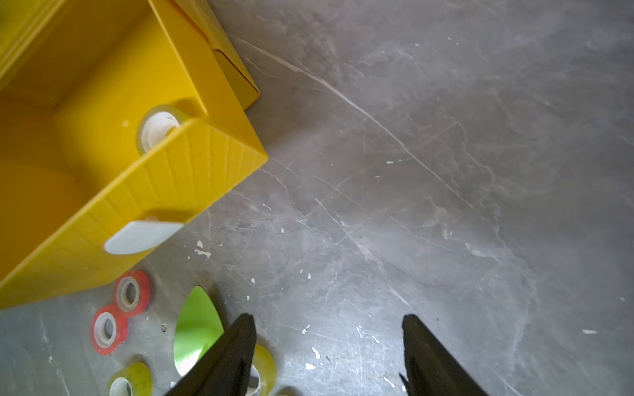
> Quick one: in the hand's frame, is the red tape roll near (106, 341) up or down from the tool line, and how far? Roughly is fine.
down: 187 mm
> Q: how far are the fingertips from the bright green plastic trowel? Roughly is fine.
218 mm
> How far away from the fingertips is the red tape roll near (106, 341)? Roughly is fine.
350 mm
